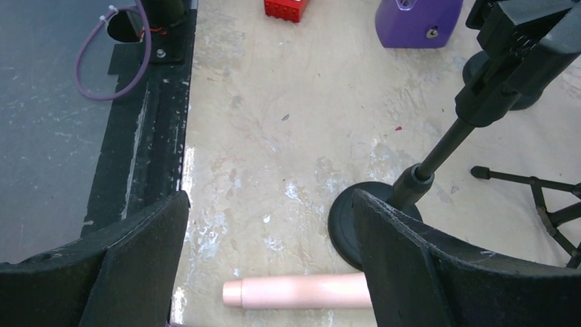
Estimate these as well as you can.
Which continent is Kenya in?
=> Kenya is in Africa.
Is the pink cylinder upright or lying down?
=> It is lying on its side.
How far does the TCP still need to travel forward to reach the level of the spot @ (300,290) in inches?
=> 1.7 inches
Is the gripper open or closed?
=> It's open.
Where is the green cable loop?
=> The cable loop is purple, at the upper left.
